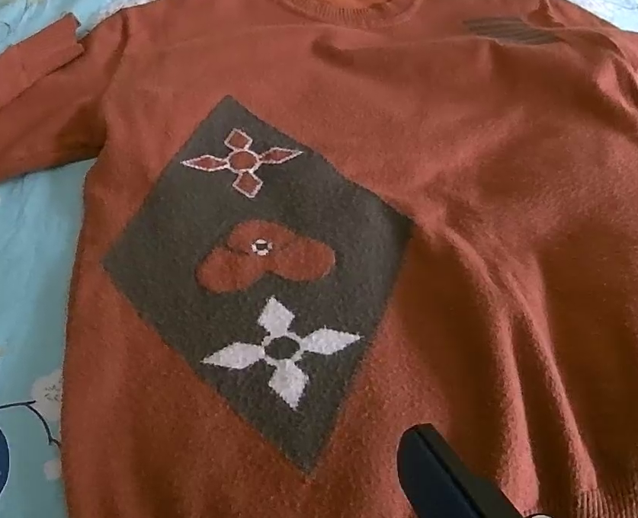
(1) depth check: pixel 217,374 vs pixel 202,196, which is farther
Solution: pixel 202,196
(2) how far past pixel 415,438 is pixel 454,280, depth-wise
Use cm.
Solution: 14.0
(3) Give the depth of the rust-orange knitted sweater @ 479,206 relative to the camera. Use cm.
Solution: 28.7
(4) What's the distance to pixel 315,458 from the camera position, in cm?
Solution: 18.5
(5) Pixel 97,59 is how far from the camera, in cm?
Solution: 36.3
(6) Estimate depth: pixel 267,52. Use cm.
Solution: 36.6
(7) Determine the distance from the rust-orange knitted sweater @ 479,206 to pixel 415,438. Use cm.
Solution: 21.3
